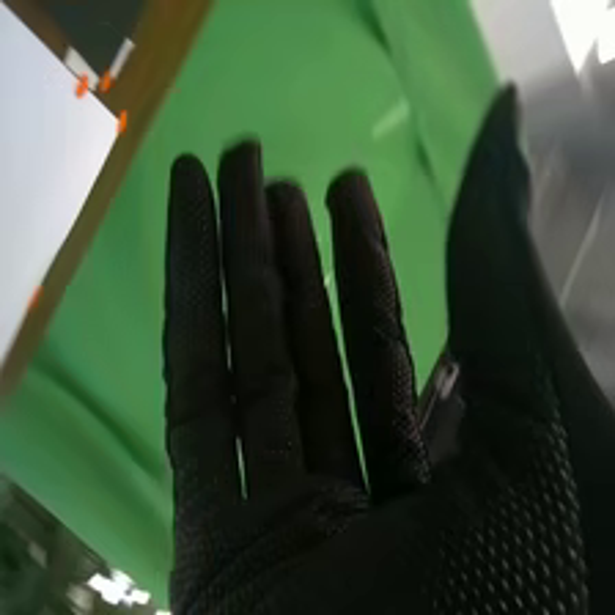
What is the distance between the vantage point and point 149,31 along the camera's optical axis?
0.299 metres

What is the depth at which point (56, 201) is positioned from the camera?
28.8 centimetres

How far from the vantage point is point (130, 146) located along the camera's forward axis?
1.228ft

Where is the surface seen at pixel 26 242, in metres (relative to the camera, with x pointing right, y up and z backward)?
(-0.254, 0.031, -0.274)

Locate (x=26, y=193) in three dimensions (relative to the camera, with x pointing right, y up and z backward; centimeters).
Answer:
(-22.7, 5.0, -24.6)

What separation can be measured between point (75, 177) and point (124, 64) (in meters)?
0.079

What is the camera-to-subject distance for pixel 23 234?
0.871ft

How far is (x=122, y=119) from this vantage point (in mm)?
328

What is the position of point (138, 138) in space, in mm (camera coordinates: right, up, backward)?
(-216, 118, -387)

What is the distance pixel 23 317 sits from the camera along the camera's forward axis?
32.7 centimetres

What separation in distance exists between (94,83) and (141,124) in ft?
0.379

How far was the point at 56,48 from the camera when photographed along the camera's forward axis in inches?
8.17

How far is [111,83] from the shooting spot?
0.281 m

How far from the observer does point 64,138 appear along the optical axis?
256mm

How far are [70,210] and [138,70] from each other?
0.107m
